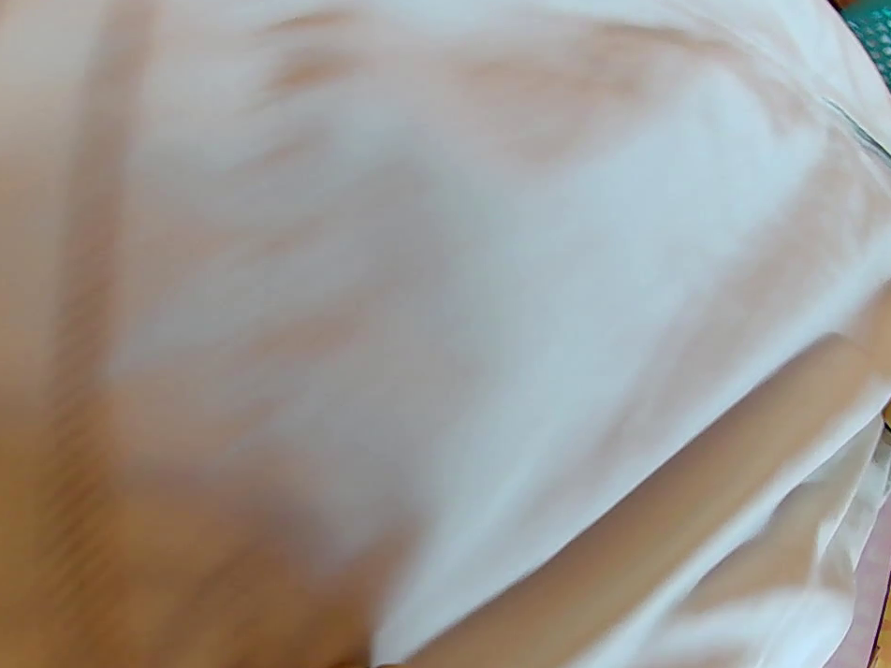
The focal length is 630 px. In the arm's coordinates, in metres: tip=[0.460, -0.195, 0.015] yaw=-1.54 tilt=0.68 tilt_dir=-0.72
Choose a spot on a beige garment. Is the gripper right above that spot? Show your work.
Beige garment: at (422, 268)
Spot straight below the gripper: (320, 652)
Gap right in the picture ≈ 0.020 m
Gap up in the picture ≈ 0.062 m
Picture right, in the arm's axes = (cos(yaw), sin(yaw)) = (cos(-1.54), sin(-1.54)) = (0.031, -1.000)
Picture up, in the arm's axes = (-sin(yaw), cos(yaw)) = (1.000, 0.031)
Move = gap right · picture right + gap up · picture up = 0.020 · (0.031, -1.000) + 0.062 · (1.000, 0.031) = (0.063, -0.018) m
Target = tip + move = (0.460, -0.195) + (0.063, -0.018) = (0.523, -0.213) m
Length of the move = √(0.063² + (-0.018)²) = 0.066 m
Lined up (within 0.02 m)? 0.066 ≥ 0.02, so no
